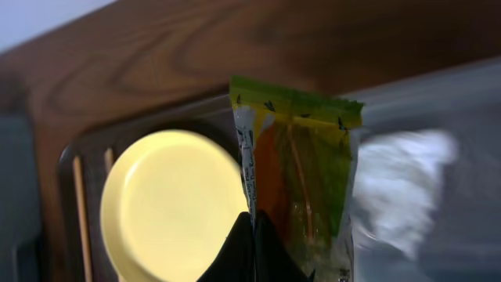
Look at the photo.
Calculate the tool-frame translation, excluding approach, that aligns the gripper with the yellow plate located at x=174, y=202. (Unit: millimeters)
The gripper should go 81 millimeters to the left and 107 millimeters down.
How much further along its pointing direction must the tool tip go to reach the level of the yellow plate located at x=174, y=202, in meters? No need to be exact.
0.15 meters.
